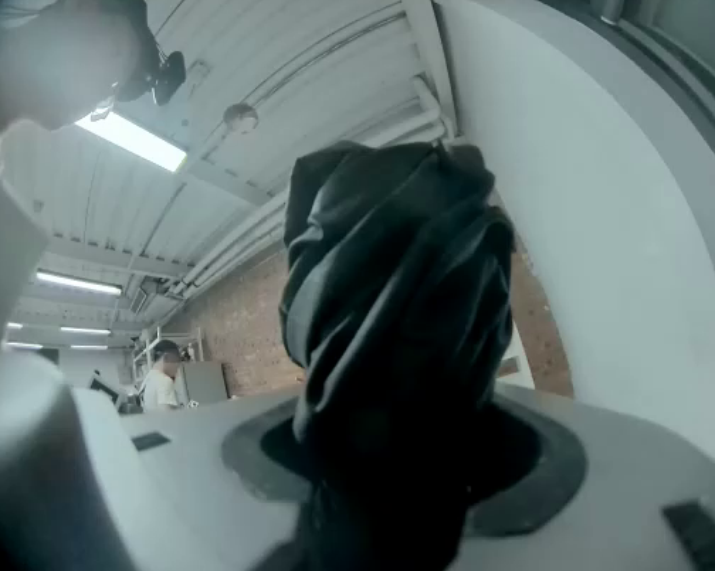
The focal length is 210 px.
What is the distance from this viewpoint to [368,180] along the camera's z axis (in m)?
0.07

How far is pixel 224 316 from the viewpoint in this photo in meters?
2.59

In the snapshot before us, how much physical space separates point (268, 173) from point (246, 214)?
0.58 m

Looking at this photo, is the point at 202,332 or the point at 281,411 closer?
the point at 281,411

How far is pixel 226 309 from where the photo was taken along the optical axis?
2.59m

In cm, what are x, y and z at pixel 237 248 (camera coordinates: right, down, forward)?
(-126.4, -37.5, 215.5)

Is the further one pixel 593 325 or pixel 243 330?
pixel 243 330

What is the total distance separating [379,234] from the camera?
66 millimetres

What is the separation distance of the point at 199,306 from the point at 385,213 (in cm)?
382.4

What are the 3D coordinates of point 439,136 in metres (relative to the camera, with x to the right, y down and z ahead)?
(0.532, -1.040, 1.228)

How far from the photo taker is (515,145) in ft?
2.35

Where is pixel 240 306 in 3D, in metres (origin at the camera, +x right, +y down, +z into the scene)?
(-1.375, 0.250, 2.434)

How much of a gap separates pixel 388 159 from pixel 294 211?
1.68 inches

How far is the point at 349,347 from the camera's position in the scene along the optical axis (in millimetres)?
65

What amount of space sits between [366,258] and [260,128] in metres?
1.90

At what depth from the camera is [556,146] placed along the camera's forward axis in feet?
1.48

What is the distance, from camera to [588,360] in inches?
25.74

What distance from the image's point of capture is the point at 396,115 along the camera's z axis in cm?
143.0

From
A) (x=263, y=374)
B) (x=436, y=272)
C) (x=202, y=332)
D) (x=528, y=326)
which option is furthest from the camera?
(x=202, y=332)

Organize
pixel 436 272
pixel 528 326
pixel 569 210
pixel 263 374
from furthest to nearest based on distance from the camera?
pixel 263 374 > pixel 528 326 > pixel 569 210 > pixel 436 272

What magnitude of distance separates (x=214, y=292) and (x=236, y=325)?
0.73m

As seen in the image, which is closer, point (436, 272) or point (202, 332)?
point (436, 272)

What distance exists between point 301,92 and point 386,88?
60.3 centimetres
